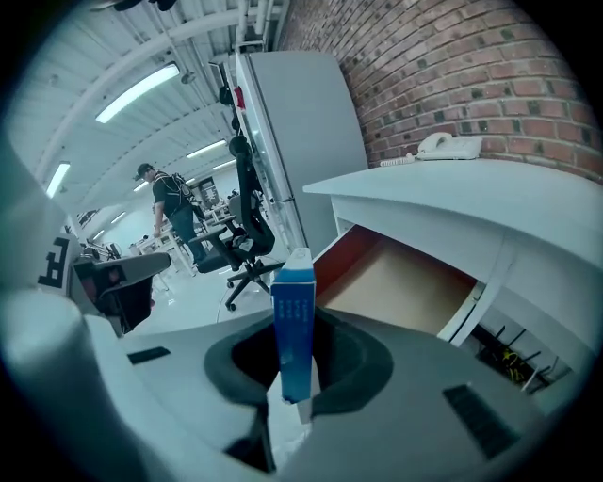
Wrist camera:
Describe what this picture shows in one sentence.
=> A wide-angle view from a gripper holding a small blue box near a white desk with an open drawer, with a brick wall, an office chair and a person wearing a cap in the background.
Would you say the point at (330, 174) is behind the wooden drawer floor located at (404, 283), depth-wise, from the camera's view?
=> yes
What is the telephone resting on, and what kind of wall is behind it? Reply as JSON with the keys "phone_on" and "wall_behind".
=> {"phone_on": "white desk", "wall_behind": "brick wall"}
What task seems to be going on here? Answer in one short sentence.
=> The gripper seems to be moving a small blue box to or from an open drawer.
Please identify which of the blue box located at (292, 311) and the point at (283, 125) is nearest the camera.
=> blue box located at (292, 311)
